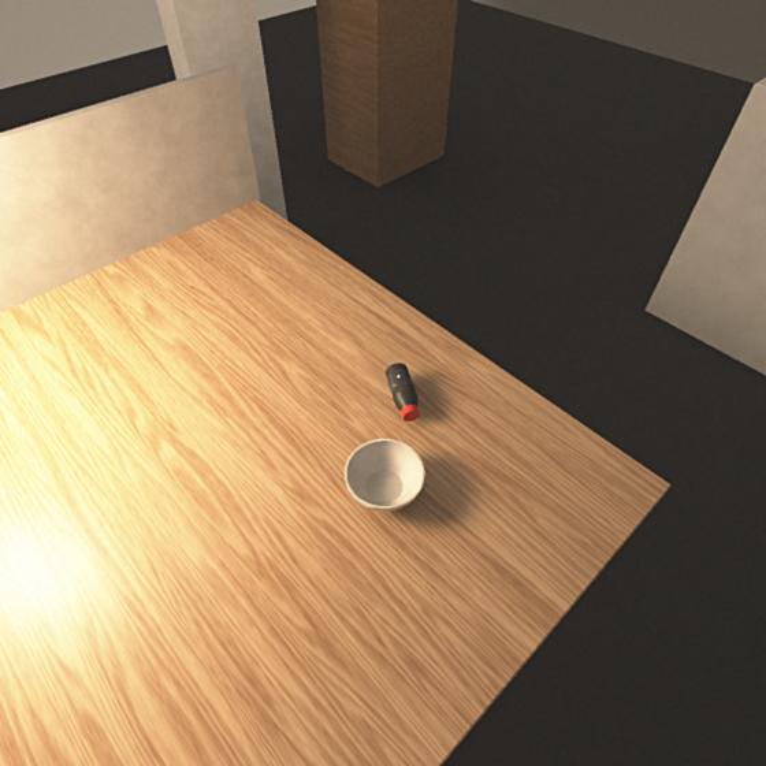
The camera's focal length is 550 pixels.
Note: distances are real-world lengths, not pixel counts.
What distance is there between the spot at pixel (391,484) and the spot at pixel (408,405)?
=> 14 cm
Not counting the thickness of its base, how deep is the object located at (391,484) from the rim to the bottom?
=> 4 cm
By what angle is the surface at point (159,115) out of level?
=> 90 deg
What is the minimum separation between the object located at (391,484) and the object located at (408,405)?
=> 7 cm
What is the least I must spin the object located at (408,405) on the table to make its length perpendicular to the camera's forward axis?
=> 77 deg
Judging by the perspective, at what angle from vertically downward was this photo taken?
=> 41 deg
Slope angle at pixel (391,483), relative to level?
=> 0 deg
